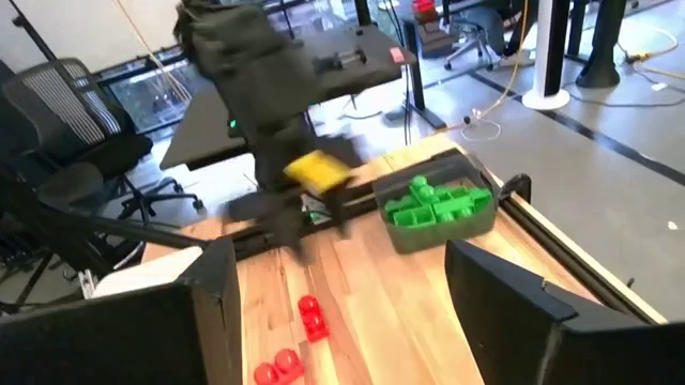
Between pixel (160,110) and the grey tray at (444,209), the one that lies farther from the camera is pixel (160,110).
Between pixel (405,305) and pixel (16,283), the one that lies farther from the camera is pixel (16,283).
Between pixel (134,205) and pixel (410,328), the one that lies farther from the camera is pixel (134,205).
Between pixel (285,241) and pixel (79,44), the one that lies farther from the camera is pixel (79,44).
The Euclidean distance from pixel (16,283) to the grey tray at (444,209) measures 2.97 meters.
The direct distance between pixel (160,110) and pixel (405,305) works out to 3.06 meters.
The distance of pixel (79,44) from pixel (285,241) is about 3.13 meters.
